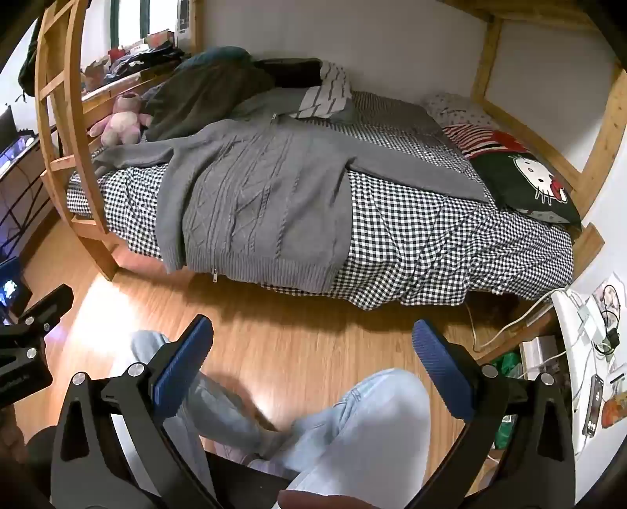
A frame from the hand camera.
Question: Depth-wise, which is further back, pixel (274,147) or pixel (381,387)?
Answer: Pixel (274,147).

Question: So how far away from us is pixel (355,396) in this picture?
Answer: 34.8 cm.

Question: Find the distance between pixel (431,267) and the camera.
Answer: 48.9 cm.

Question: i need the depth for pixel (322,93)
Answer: 80.9 cm.

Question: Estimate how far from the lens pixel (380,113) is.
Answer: 96.5 cm.

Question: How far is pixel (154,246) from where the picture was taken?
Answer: 53.9 cm.

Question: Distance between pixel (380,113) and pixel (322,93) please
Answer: 32.2 cm.

